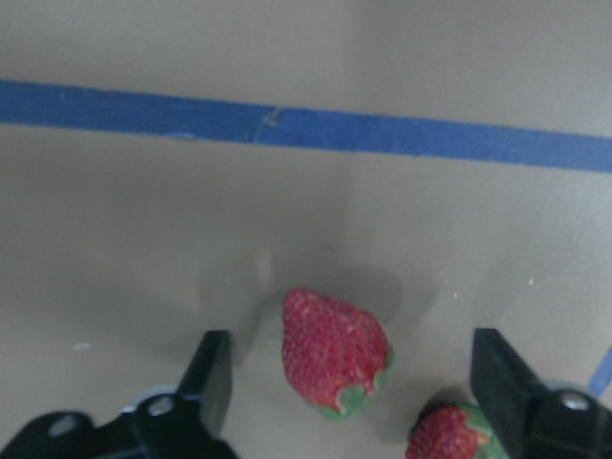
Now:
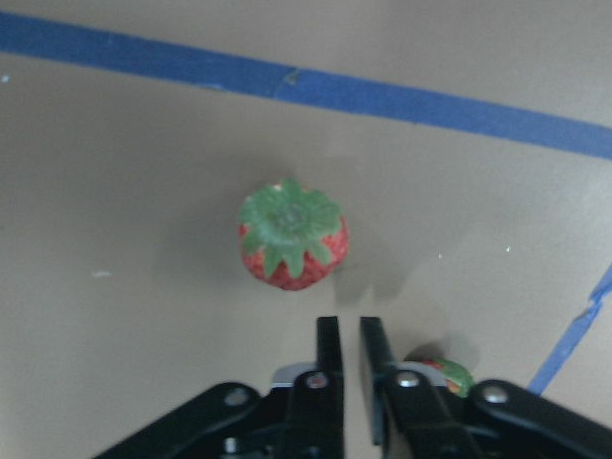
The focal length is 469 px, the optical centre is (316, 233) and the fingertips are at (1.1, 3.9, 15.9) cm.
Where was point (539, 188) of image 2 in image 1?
[561, 214]
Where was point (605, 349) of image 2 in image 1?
out of view
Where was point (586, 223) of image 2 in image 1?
out of view
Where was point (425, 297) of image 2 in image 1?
[443, 339]
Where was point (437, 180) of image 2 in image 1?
[446, 215]
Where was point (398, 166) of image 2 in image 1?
[401, 204]
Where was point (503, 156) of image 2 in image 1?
[518, 183]
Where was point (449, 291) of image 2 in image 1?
[469, 331]
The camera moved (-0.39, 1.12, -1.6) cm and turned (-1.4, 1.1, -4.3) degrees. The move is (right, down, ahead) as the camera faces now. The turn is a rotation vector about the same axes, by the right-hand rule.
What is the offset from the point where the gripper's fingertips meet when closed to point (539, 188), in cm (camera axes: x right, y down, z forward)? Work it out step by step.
In image 1: (561, 214)
Lens distortion: small
Without the rotation = (561, 214) rotated by (1.4, -1.1, 4.3) degrees = (551, 221)
Parallax in y = 221 − 188 = 33 px
Pixels from centre = 221 − 233 = -12 px
Depth = (focal length × move down − pixels from centre × move ahead) / parallax = (469 × 1.12 − (-12) × (-1.6)) / 33 = (525.28 − 19.2) / 33 = 506.08 / 33 = 15.3 cm
Right of the camera = (x − centre x) × depth / focal length = (539 − 316) × 15.3 / 469 = 7.3 cm
Down from the camera = (y − centre y) × depth / focal length = (188 − 233) × 15.3 / 469 = -1.5 cm
From the fingertips = (right, down, depth) − fingertips = (7.3, -1.5, 15.3) − (1.1, 3.9, 15.9) = (6.2, -5.4, -0.6) cm
Between the fingers? no
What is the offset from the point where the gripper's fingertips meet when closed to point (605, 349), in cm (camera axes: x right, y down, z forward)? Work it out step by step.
In image 1: out of view, so can't triangulate
Depth by eye ≈ 20.7 cm
Right of the camera = (x − centre x) × depth / focal length = (605 − 316) × 20.7 / 469 = 12.8 cm
Down from the camera = (y − centre y) × depth / focal length = (349 − 233) × 20.7 / 469 = 5.1 cm
From the fingertips = (right, down, depth) − fingertips = (12.8, 5.1, 20.7) − (1.1, 3.9, 15.9) = (11.7, 1.2, 4.8) cm
Between the fingers? no
